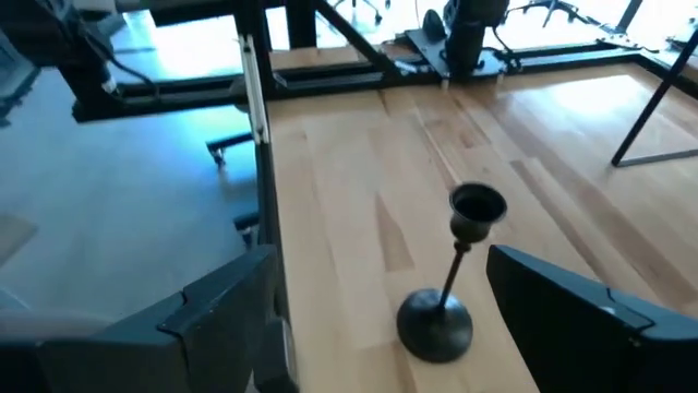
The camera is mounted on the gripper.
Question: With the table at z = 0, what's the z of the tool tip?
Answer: The tips are 22.7cm up.

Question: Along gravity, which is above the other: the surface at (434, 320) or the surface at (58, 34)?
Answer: The surface at (58, 34) is higher.

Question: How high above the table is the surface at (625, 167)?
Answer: It's 0.0cm up.

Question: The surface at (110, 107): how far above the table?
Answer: It's 1.6cm up.

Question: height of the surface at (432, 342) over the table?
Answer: Its height is 1.5cm.

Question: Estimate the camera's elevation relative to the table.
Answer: The camera is at 31.9cm.

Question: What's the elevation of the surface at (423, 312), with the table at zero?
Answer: Its height is 2.1cm.

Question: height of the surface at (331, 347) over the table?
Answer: Its height is 0.0cm.

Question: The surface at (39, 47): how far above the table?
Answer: Its height is 11.6cm.

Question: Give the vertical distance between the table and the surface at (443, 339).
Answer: Its height is 1.7cm.

